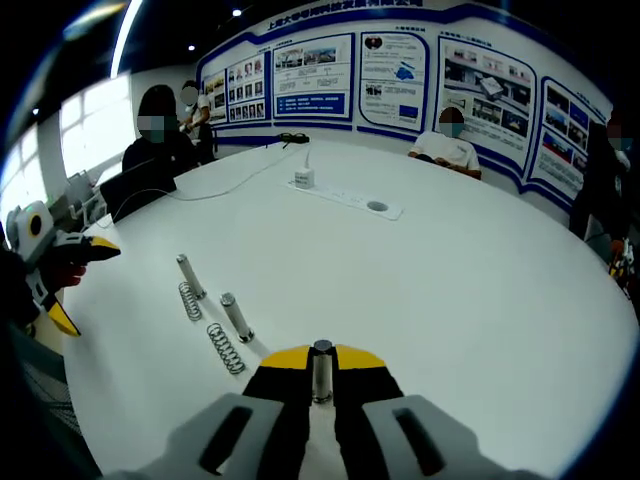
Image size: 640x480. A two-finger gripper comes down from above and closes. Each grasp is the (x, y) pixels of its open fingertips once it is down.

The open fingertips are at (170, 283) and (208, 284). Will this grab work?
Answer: Yes

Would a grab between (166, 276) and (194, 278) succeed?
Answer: No

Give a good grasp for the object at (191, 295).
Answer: [[177, 283], [202, 281]]

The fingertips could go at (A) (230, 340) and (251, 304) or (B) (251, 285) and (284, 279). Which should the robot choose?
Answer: A

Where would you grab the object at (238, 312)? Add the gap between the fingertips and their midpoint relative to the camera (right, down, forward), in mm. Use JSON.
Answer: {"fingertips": [[220, 324], [256, 317]], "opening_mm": 33, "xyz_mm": [-72, 62, 159]}

